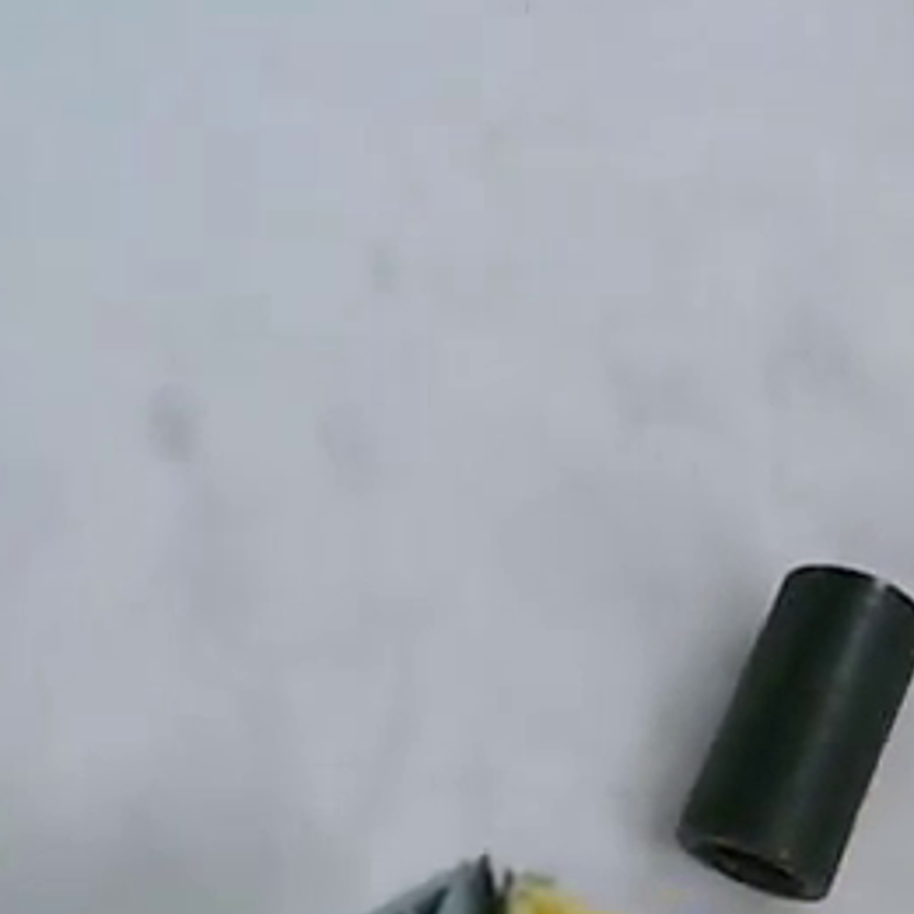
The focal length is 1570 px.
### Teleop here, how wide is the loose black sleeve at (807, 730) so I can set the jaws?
0.7in.

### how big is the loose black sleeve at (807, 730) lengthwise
1.4in.

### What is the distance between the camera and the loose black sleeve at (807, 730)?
6.3in.

